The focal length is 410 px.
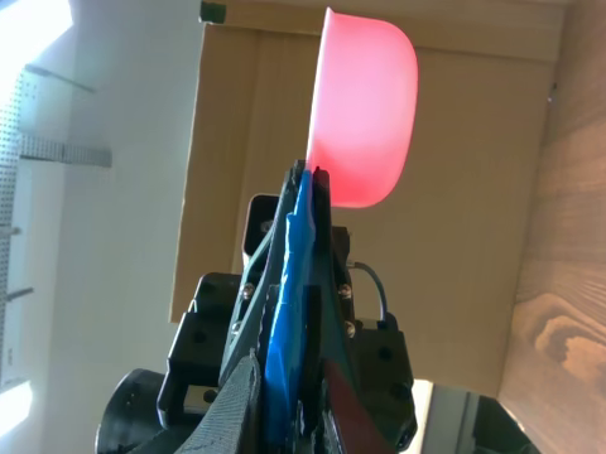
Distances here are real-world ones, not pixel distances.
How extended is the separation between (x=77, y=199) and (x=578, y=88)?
240.8 centimetres

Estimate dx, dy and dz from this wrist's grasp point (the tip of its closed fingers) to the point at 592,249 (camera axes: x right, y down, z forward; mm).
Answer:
(417, -3, 499)

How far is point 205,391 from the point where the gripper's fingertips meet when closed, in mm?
92

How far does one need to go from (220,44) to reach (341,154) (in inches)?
33.84

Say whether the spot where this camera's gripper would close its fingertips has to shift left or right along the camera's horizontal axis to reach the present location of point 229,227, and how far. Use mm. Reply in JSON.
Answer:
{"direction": "left", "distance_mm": 161}

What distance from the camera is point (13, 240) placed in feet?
6.820

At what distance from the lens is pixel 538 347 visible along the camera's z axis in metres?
0.705

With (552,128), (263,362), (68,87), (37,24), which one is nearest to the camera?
(263,362)

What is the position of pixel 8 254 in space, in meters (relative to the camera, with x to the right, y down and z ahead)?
(-1.539, 0.142, 2.069)

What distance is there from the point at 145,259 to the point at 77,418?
3.616 ft

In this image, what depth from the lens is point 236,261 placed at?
907 millimetres

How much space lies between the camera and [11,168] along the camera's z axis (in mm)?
1969

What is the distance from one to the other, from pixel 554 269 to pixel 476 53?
0.442m

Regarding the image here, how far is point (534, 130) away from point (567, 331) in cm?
39.8

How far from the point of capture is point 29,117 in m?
1.994

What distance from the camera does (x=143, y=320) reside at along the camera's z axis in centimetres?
233.6

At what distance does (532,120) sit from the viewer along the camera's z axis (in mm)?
812

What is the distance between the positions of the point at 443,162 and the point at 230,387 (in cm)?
83.7

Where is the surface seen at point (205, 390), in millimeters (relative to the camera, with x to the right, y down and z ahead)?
(-41, 69, 171)

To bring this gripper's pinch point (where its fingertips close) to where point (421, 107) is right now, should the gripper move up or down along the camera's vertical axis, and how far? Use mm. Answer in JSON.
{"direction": "up", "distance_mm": 278}

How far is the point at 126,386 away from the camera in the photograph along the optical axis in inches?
9.01

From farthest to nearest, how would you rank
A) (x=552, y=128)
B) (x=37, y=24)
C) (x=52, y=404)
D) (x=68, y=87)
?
(x=52, y=404)
(x=68, y=87)
(x=37, y=24)
(x=552, y=128)

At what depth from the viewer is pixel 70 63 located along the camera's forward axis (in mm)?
2187

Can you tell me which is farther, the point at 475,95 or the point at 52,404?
the point at 52,404

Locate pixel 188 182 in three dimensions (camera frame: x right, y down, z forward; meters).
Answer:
(-0.257, -0.100, 0.910)

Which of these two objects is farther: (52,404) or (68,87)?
(52,404)

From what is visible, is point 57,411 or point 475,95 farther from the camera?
point 57,411
